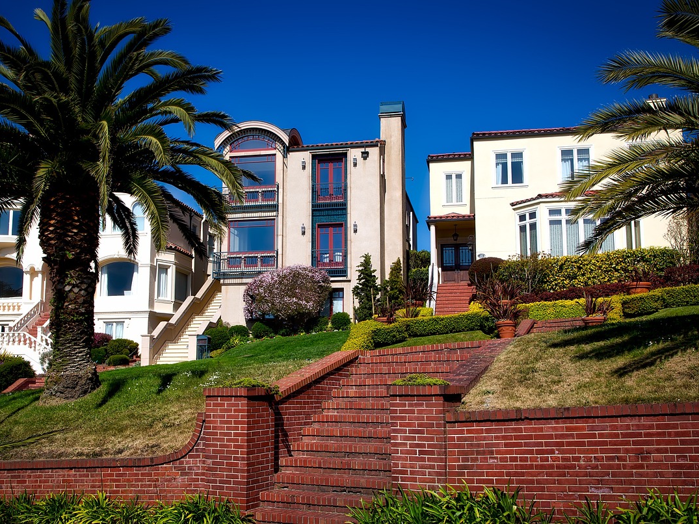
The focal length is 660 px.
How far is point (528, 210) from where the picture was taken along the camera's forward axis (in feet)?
92.5

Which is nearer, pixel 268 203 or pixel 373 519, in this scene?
pixel 373 519

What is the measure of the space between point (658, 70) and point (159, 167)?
10.7 metres

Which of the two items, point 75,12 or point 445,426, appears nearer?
point 445,426

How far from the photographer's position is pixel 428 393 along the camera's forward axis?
7958mm

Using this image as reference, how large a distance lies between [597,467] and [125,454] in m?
7.29

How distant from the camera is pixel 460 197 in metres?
33.5

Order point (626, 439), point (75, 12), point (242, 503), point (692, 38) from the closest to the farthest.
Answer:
point (626, 439) < point (242, 503) < point (692, 38) < point (75, 12)

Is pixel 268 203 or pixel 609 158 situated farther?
pixel 268 203

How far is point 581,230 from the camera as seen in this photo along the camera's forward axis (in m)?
26.9

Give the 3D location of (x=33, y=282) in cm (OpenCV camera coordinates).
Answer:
(-1712, 111, 3488)

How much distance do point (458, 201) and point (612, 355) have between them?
2321 cm

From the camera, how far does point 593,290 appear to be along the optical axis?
20960mm

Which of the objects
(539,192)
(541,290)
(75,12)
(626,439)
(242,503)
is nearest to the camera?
(626,439)

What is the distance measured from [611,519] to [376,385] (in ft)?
16.7

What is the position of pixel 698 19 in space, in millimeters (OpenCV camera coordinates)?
(5161, -3585, 9914)

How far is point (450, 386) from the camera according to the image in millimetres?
8086

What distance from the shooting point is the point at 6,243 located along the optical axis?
35.0 meters

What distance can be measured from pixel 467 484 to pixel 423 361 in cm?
484

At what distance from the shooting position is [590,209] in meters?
10.4

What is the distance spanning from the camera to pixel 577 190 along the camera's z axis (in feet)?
33.9

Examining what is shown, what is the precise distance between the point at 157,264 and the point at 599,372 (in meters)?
28.2

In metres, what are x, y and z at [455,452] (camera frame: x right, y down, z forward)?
(1.26, 2.26, 7.85)
